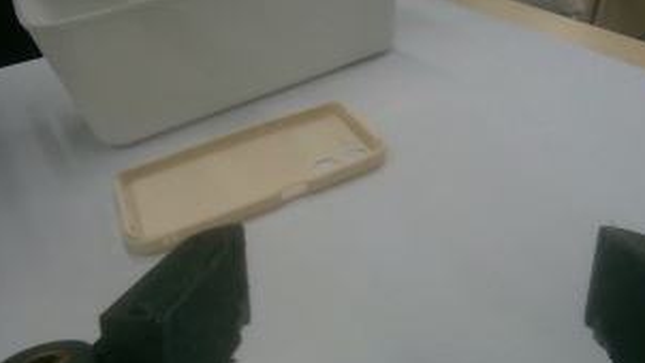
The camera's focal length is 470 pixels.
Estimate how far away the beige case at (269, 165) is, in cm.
29.6
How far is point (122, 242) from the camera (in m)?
0.269
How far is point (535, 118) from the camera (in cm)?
33.7
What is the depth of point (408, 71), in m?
0.399
